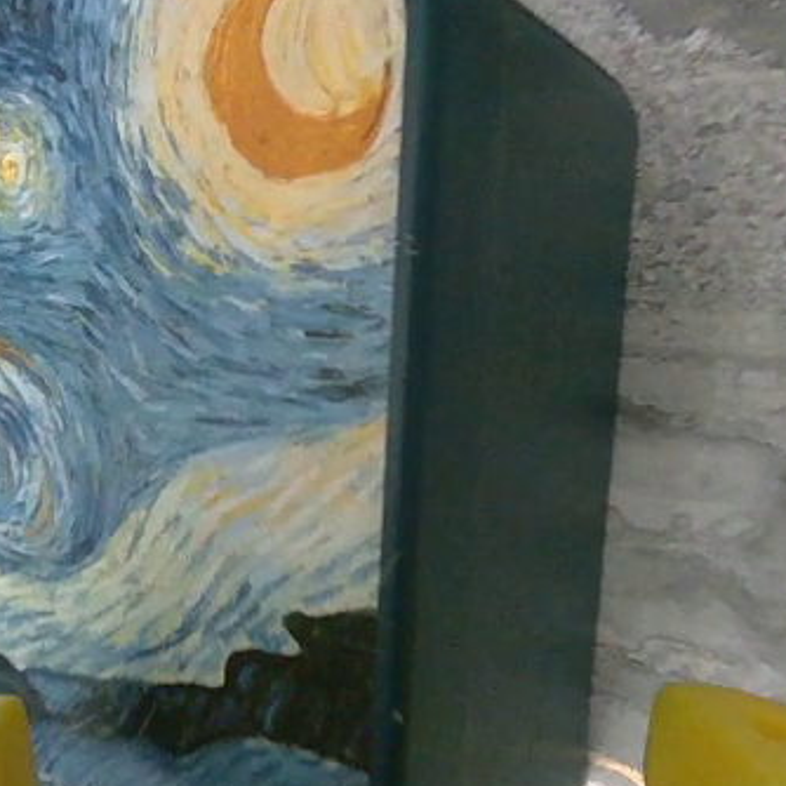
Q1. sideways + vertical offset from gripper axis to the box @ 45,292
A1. It's 0.031 metres left and 0.039 metres up in the gripper's frame.

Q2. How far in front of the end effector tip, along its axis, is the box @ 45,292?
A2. 0.023 metres forward.

